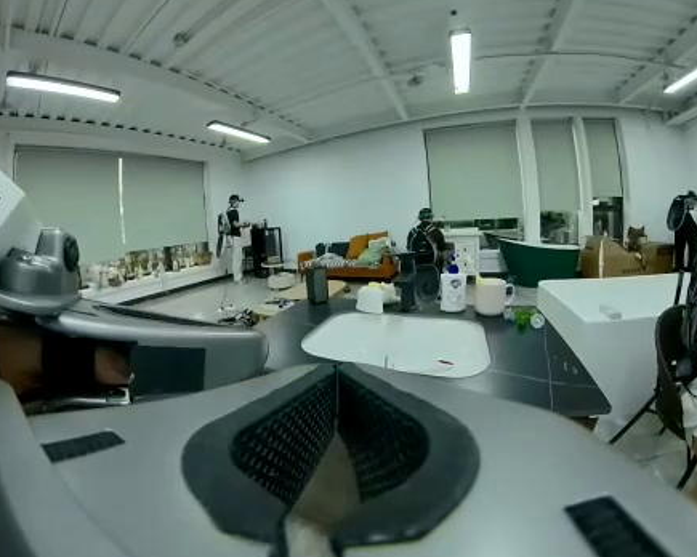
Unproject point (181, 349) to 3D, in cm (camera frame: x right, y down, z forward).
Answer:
(-6.7, 3.1, 8.6)

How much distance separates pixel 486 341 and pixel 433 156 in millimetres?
4016

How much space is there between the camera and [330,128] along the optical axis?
3.95 meters

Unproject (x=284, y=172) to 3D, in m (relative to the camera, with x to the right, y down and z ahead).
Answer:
(-1.342, -2.205, 4.615)

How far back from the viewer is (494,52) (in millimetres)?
1778

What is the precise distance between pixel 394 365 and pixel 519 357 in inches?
10.13

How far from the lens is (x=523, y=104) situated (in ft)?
8.79

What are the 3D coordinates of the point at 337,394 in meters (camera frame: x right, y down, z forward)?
(-0.005, 0.053, 0.107)

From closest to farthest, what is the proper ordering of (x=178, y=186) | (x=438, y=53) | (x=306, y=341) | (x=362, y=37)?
(x=306, y=341), (x=362, y=37), (x=438, y=53), (x=178, y=186)

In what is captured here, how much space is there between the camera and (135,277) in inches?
129.17

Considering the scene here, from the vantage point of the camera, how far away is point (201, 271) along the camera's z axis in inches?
167.99

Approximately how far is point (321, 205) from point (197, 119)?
2.66 m

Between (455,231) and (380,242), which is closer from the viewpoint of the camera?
(455,231)

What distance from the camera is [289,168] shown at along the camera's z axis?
4.57 metres

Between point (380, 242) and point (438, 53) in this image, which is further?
point (380, 242)

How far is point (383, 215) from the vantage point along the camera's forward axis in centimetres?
414.6

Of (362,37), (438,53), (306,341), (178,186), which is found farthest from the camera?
(178,186)

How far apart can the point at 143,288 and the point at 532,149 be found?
6.77m

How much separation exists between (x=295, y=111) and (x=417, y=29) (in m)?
2.26

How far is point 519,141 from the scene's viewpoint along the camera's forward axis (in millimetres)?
3053

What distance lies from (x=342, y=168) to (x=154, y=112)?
128.30 inches

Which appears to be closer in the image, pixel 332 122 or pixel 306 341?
pixel 306 341

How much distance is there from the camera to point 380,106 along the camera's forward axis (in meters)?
3.30
